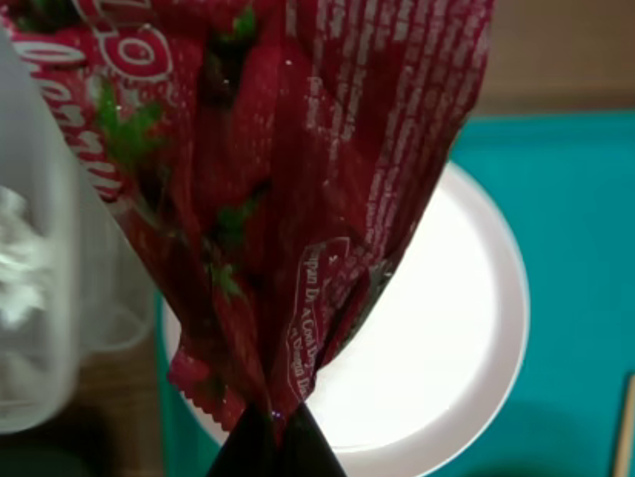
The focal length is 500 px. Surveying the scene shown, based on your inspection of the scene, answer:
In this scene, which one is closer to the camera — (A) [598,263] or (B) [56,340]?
(B) [56,340]

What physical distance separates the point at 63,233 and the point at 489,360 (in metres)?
0.236

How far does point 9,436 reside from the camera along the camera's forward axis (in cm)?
26.6

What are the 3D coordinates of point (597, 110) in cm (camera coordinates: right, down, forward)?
(15.3, -7.0, 28.6)

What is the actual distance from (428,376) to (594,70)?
0.626ft

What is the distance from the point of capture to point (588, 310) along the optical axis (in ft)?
0.951

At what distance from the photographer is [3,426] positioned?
25.3 cm

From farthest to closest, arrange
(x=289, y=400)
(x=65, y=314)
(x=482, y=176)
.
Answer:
(x=482, y=176)
(x=65, y=314)
(x=289, y=400)

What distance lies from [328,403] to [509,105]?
0.627 ft

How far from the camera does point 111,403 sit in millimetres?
272

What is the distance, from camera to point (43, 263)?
0.728 ft

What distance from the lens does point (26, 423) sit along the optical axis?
0.261 m

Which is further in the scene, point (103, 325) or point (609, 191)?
point (609, 191)

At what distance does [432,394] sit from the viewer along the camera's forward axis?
27.8cm

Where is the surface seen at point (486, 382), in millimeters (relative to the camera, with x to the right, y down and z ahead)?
(89, 77, 272)

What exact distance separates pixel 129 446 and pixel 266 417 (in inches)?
9.22

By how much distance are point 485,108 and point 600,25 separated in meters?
0.078

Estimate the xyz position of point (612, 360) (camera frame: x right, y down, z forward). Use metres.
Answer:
(0.166, 0.069, 0.293)

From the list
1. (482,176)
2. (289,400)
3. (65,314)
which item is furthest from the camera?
(482,176)

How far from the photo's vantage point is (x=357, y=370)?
0.905ft

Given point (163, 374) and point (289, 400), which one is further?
point (163, 374)

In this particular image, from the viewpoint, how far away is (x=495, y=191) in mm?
281

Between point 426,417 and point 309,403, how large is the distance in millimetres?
65
